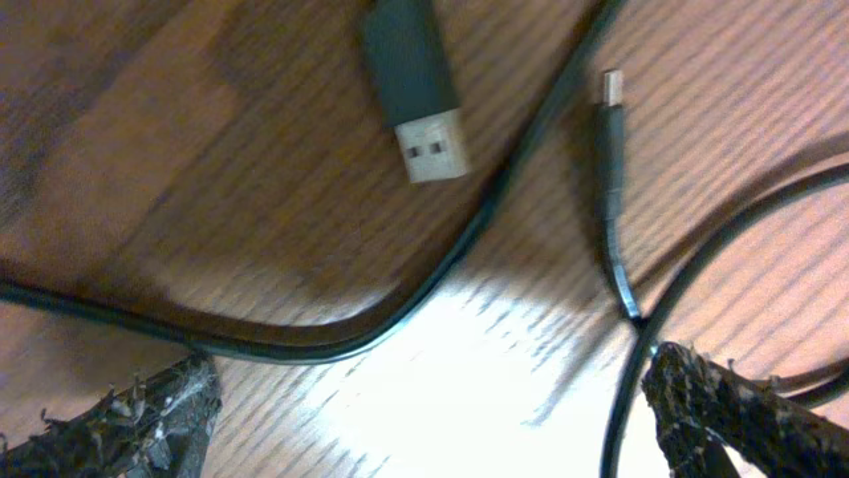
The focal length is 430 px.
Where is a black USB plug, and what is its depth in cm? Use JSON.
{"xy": [402, 39], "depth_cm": 8.1}
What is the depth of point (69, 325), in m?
0.090
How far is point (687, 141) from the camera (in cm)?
10.4
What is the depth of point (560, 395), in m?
0.117
